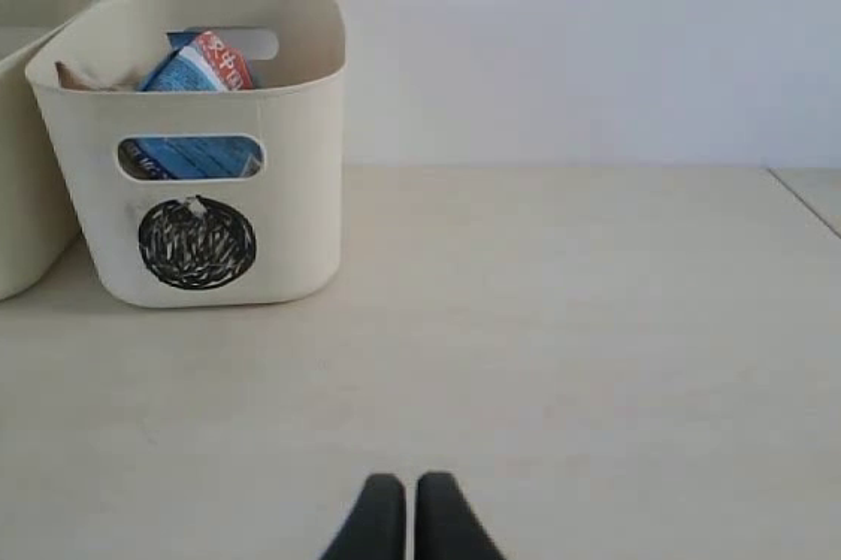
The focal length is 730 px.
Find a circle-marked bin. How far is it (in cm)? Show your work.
Position in the image: (268, 224)
Endpoints: (57, 153), (341, 153)
Size in pixels = 341 - 57 = 284 px
Physical size ≈ 15.7 cm
Depth = focal length * physical size / size in pixels = 730 * 15.7 / 284 = 40.4 cm
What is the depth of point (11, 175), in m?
0.44
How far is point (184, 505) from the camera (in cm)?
34.1
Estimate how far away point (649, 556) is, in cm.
32.2
